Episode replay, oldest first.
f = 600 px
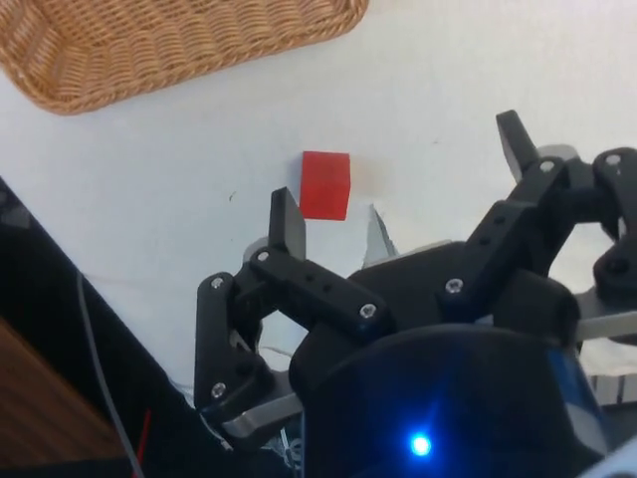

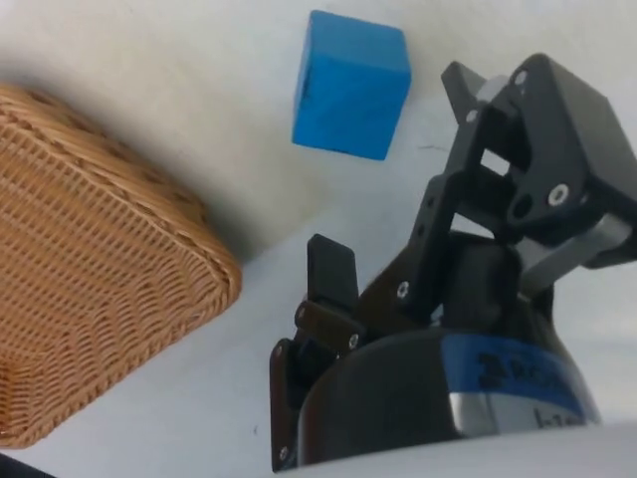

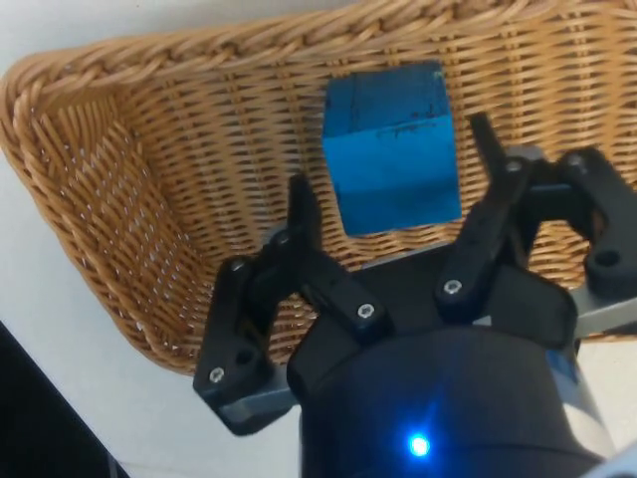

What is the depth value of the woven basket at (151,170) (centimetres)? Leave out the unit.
30.7
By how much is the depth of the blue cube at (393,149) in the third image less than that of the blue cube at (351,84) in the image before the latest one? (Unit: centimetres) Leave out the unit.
5.2
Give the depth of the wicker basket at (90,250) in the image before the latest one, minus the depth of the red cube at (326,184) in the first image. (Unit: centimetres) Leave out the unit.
-18.8
